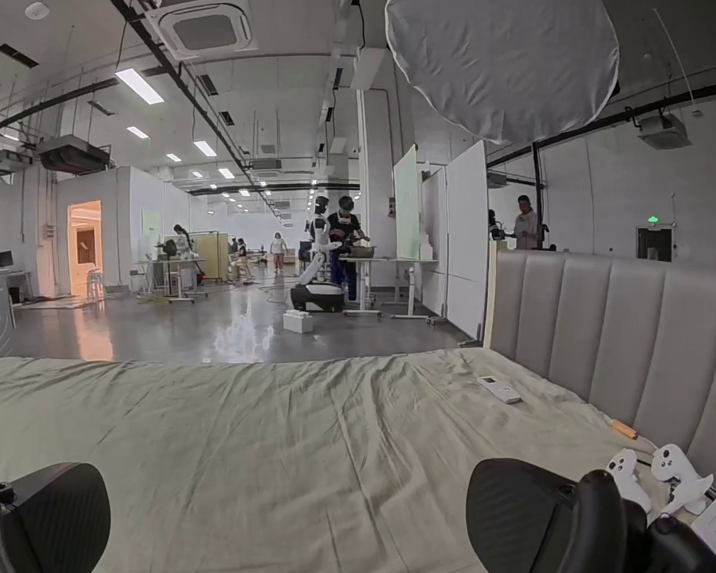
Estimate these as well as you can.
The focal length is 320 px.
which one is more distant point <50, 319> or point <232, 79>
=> Point <232, 79> is further away.
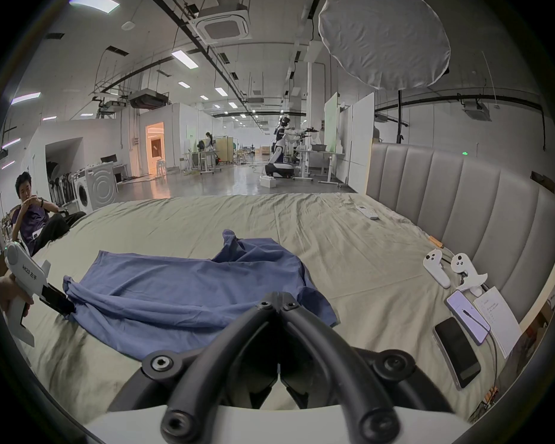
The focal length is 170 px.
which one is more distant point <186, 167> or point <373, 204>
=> Point <186, 167> is further away.
